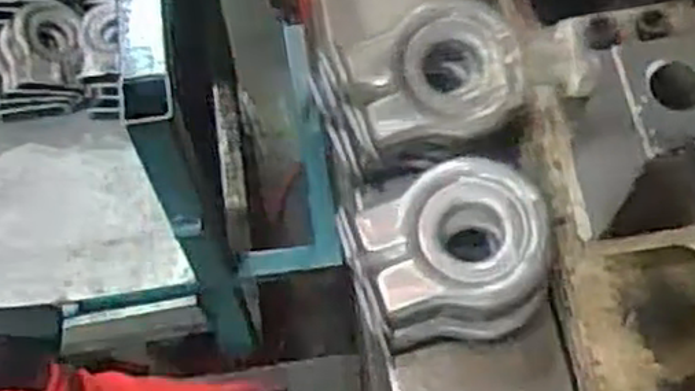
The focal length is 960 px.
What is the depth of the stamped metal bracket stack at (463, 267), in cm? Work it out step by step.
Opposite edges: (351, 254), (552, 254)
Real span ≈ 13.1 cm
Apparent span = 552 - 351 = 201 px
Depth = focal length · real span / apparent span = 960 · 13.1 / 201 = 62.6 cm
